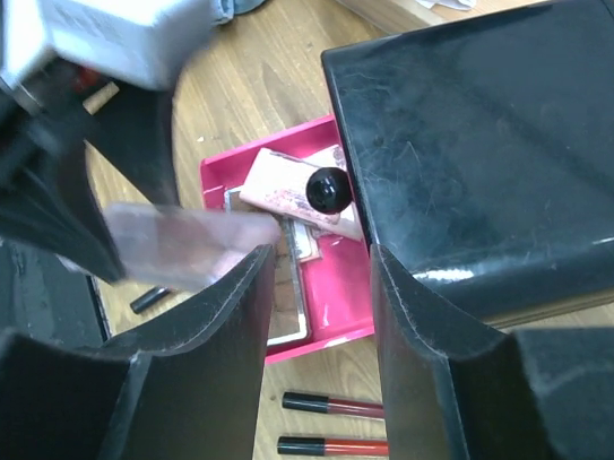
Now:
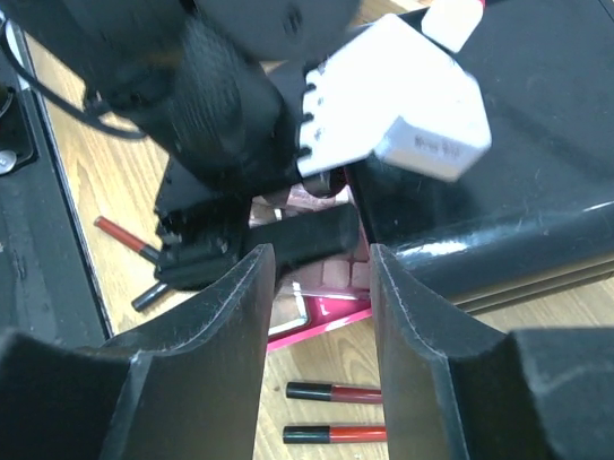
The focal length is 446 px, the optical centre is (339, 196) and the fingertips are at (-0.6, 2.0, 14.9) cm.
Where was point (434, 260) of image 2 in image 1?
[439, 287]
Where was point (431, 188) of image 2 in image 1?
[439, 214]
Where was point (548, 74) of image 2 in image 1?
[563, 101]
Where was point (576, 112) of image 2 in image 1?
[589, 143]
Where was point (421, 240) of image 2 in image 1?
[426, 267]
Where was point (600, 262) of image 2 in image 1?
[607, 296]
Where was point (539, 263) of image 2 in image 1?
[545, 296]
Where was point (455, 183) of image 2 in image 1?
[463, 211]
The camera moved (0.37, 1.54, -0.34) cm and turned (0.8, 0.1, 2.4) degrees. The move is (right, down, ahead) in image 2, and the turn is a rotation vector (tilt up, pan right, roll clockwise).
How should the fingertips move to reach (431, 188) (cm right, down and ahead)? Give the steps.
Match in image 1: (439, 214)
Lens distortion: small
Without the rotation = (439, 214) rotated by (-0.8, -0.1, -2.4) degrees = (439, 216)
Parallax in y = 216 - 188 = 28 px
Pixels from centre = 216 - 196 = 20 px
Depth = (focal length * move down - pixels from centre * move ahead) / parallax = (446 * 1.54 - 20 * (-0.34)) / 28 = (686.84 - (-6.8)) / 28 = 693.64 / 28 = 24.8 cm
Right of the camera = (x - centre x) * depth / focal length = (431 - 339) * 24.8 / 446 = 5.1 cm
Down from the camera = (y - centre y) * depth / focal length = (188 - 196) * 24.8 / 446 = -0.4 cm
From the fingertips = (right, down, depth) - fingertips = (5.1, -0.4, 24.8) - (-0.6, 2.0, 14.9) = (5.7, -2.4, 9.9) cm
Would the fingertips close on that exact spot? no
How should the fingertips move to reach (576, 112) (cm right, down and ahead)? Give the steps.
Match in image 1: (589, 143)
Lens distortion: small
Without the rotation = (589, 143) rotated by (-0.8, -0.1, -2.4) degrees = (585, 139)
Parallax in y = 139 - 112 = 27 px
Pixels from centre = 139 - 196 = -57 px
Depth = (focal length * move down - pixels from centre * move ahead) / parallax = (446 * 1.54 - (-57) * (-0.34)) / 27 = (686.84 - 19.38) / 27 = 667.46 / 27 = 24.7 cm
Right of the camera ~ 13.3 cm
Down from the camera ~ -4.7 cm
From the fingertips = (right, down, depth) - fingertips = (13.3, -4.7, 24.7) - (-0.6, 2.0, 14.9) = (13.9, -6.7, 9.8) cm
Would the fingertips close on that exact spot? no
